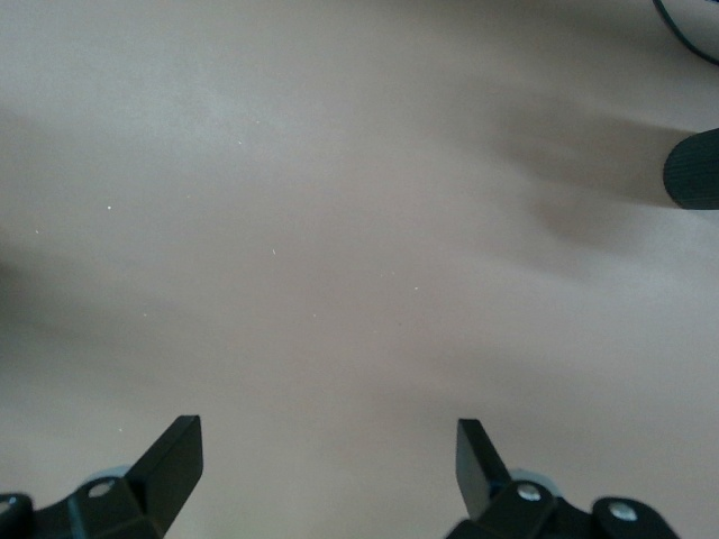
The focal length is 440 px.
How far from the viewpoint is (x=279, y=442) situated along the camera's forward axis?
23.81 inches

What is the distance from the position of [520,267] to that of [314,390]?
0.321 m

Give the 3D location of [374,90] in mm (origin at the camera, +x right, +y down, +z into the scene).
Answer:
(15, -225, 539)

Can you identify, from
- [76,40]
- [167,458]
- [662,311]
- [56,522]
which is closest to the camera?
[56,522]

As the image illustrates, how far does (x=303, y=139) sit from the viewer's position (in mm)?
547

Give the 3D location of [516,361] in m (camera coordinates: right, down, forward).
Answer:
(0.208, 0.121, 0.585)

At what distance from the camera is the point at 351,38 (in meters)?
0.531

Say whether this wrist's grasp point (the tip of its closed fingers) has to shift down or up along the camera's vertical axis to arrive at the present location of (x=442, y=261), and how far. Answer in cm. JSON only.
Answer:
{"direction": "up", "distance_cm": 7.3}

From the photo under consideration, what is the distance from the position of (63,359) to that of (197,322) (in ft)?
0.642

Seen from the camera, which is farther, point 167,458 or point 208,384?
point 208,384

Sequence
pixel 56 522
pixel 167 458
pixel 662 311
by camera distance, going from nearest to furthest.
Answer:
pixel 56 522 < pixel 167 458 < pixel 662 311

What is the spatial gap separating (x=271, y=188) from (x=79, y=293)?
29.7cm

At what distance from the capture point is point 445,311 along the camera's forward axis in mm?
576

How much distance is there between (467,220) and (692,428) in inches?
16.92

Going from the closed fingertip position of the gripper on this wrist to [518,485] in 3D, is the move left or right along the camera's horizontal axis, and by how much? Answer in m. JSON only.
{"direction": "right", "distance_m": 0.050}

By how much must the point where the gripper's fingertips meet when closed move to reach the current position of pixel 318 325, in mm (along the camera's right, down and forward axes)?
(-48, 12, 417)

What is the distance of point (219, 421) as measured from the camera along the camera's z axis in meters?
0.601

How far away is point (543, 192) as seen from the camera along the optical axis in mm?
554

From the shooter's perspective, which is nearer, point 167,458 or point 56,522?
point 56,522

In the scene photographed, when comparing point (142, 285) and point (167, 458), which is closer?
point (167, 458)

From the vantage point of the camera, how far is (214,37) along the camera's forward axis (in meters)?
0.532

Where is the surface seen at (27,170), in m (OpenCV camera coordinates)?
(-0.432, -0.131, 0.556)

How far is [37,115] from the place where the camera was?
0.546m

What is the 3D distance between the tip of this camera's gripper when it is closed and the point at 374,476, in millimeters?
504

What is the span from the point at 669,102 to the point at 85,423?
2.894 ft

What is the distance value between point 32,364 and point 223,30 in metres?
0.513

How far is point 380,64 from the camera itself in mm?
534
